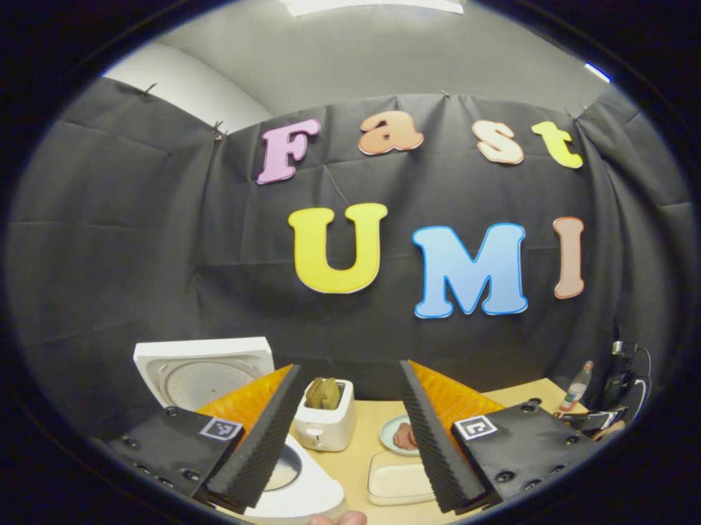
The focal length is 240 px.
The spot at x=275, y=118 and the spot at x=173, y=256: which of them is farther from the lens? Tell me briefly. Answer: Farther: the spot at x=275, y=118
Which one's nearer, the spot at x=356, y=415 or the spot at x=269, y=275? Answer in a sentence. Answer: The spot at x=356, y=415 is closer.
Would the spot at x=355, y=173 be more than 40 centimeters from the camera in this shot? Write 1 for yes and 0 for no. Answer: 1
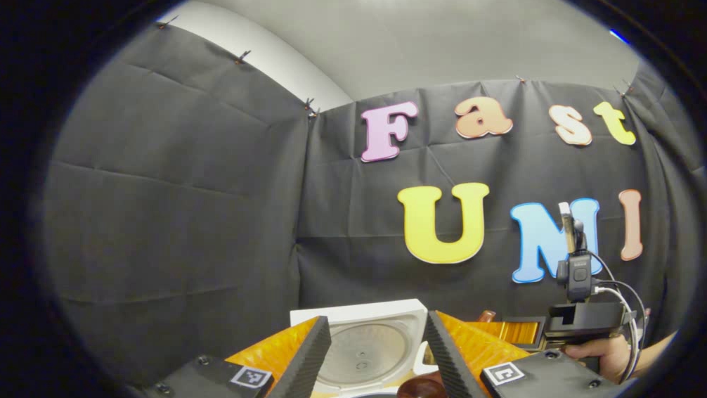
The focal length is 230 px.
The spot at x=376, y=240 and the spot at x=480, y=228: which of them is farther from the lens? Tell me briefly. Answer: Farther: the spot at x=376, y=240
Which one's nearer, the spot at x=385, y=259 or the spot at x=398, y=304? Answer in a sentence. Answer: The spot at x=398, y=304 is closer.
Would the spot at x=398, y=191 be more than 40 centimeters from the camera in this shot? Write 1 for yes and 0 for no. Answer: 1
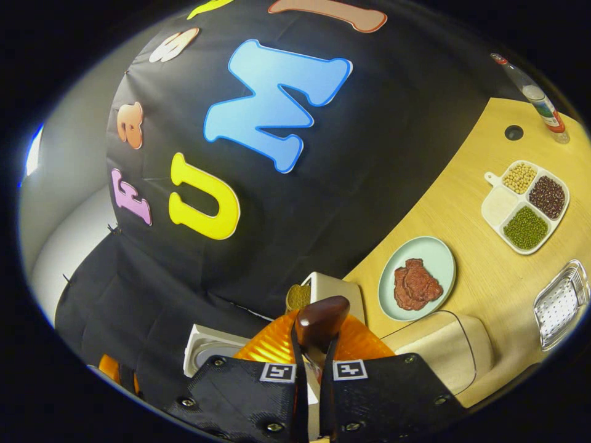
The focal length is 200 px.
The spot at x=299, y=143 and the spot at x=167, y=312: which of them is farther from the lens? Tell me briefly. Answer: Farther: the spot at x=167, y=312
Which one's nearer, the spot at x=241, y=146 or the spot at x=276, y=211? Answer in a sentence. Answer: The spot at x=241, y=146 is closer.
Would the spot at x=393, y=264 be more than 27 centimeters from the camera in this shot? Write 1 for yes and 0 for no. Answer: 1
